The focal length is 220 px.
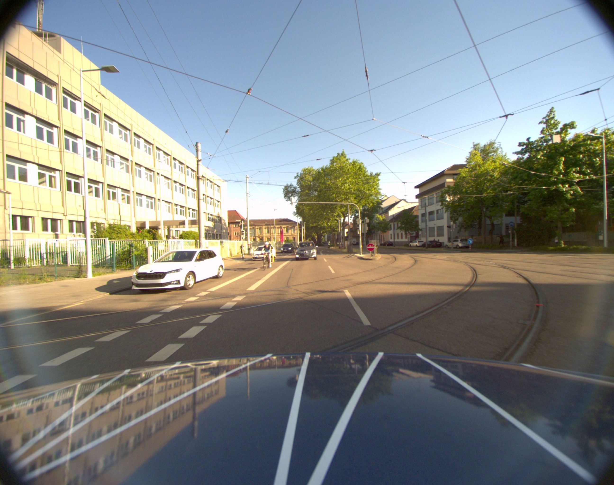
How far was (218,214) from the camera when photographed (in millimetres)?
62769

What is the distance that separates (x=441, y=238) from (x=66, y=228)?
60042 mm

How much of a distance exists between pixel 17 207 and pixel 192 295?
26138mm

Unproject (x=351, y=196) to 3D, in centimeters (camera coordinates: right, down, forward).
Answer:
(587, -646, 2896)

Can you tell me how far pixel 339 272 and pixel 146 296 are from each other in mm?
8389

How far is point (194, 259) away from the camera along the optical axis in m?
9.85

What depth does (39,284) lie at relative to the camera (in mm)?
9689

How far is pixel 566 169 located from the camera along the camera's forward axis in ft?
66.7

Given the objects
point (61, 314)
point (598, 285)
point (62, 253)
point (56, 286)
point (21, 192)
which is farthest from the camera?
point (21, 192)

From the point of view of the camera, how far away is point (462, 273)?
34.6ft

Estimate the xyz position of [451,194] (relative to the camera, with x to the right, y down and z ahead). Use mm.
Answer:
(20121, -7110, 30210)

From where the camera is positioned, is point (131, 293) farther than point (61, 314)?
Yes

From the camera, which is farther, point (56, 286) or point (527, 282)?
point (56, 286)

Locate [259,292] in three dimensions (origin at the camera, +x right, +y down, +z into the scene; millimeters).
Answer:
(-1688, 1623, 7424)

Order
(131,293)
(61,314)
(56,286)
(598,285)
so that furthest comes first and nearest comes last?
(56,286), (598,285), (131,293), (61,314)

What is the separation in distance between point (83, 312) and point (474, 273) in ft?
48.5

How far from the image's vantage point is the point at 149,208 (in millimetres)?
36114

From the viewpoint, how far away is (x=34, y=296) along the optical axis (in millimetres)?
7499

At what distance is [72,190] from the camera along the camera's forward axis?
2804 centimetres

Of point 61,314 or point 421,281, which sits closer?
point 61,314

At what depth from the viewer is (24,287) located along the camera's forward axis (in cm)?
919

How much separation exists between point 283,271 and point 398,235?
6457 cm

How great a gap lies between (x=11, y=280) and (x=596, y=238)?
44.7 metres
